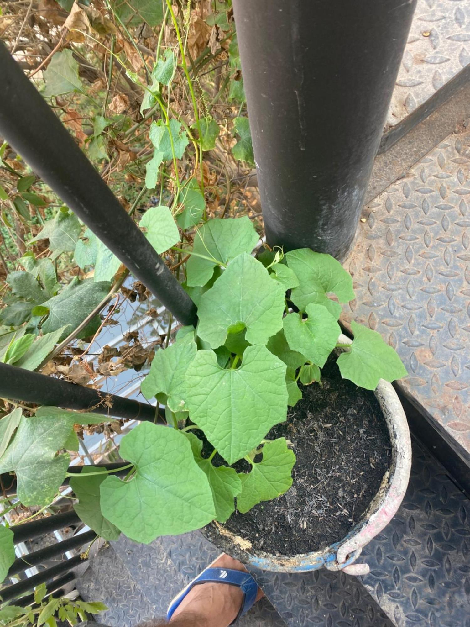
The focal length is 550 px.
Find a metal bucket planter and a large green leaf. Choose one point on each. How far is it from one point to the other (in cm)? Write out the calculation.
Metal bucket planter: at (362, 528), depth ≈ 73.5 cm
Large green leaf: at (157, 486), depth ≈ 59.5 cm
Difference across the image ≈ 27.3 cm
Depth difference = 73.5 - 59.5 = 14.0 cm
Total distance = √(difference across the image² + depth difference²) = √(27.3² + 14.0²) = 30.7 cm
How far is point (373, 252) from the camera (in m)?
0.94
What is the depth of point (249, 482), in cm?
68.6
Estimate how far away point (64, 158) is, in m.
0.40
